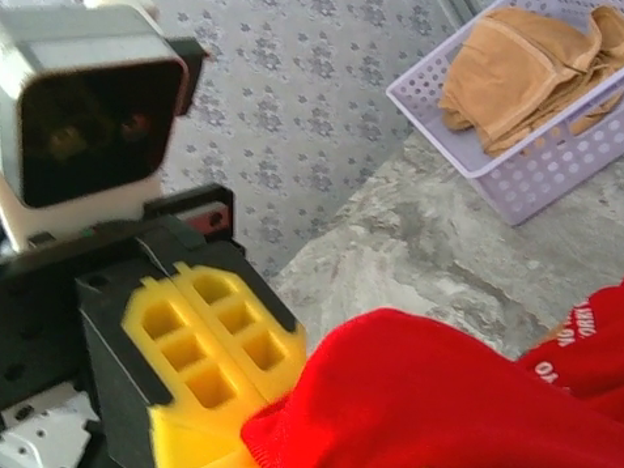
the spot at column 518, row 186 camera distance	47.6 cm
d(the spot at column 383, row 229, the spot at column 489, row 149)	15.6 cm
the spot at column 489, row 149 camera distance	60.7 cm
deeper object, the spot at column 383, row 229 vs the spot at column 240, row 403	the spot at column 383, row 229
